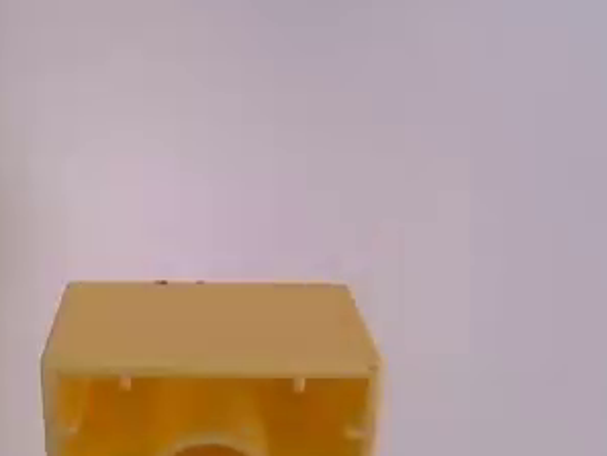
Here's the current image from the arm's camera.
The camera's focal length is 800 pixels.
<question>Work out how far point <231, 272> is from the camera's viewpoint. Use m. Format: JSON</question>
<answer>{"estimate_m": 0.208}</answer>
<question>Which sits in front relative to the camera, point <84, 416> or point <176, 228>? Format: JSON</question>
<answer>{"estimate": "point <84, 416>"}</answer>
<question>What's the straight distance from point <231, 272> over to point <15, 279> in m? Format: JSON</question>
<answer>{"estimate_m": 0.056}</answer>
